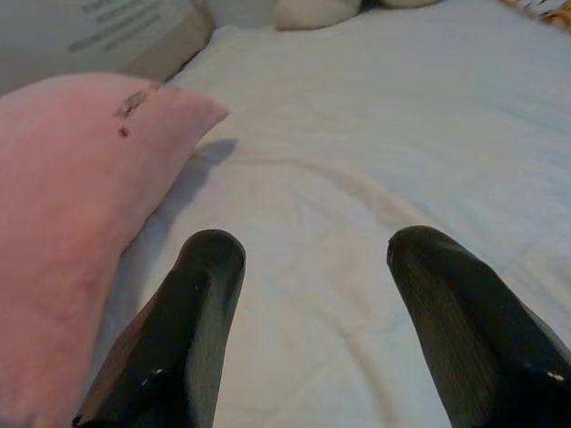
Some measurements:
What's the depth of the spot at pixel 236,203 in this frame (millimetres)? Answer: 422 mm.
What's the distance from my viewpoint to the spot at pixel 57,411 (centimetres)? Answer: 22.6 cm.
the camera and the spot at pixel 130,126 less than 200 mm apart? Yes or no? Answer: No.
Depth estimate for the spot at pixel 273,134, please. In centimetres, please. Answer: 54.6 cm.
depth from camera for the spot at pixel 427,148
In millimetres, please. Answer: 451 mm.
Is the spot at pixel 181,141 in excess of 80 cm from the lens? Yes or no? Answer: No.
